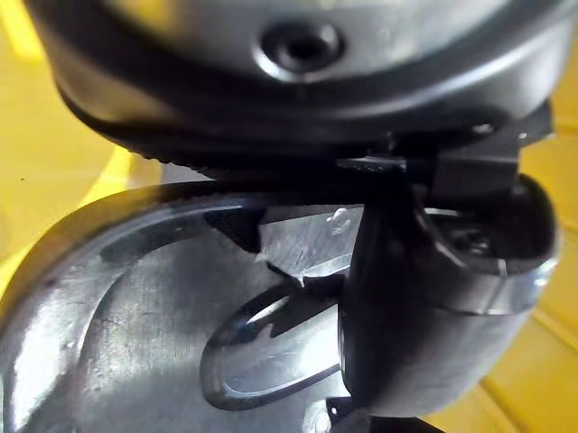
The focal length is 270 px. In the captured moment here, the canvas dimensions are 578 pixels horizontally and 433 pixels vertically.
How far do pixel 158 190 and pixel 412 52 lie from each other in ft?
0.20

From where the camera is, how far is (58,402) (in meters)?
0.07

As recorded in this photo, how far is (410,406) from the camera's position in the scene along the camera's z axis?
73mm

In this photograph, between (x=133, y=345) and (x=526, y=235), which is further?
(x=133, y=345)

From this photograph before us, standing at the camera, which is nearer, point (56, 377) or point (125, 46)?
point (125, 46)

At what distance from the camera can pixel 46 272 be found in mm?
59

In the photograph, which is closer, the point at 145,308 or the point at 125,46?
the point at 125,46

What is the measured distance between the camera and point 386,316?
0.206ft

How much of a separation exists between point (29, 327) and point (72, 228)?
24mm

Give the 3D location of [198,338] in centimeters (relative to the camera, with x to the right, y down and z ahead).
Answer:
(-3.4, 3.6, 9.0)

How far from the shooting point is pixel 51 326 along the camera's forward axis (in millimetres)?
65

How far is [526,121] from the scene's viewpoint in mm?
49

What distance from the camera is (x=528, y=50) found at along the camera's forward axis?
3.9 centimetres

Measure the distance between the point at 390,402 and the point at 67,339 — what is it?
0.09 metres

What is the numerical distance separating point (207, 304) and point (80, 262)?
0.04m

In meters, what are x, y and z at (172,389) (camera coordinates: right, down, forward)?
(-0.043, 0.053, 0.091)

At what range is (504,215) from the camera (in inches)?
2.10

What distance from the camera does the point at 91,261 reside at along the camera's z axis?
0.07 m

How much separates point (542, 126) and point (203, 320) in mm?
99

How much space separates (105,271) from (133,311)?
0.048 ft

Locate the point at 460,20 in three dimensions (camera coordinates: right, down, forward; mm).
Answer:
(23, -30, 38)
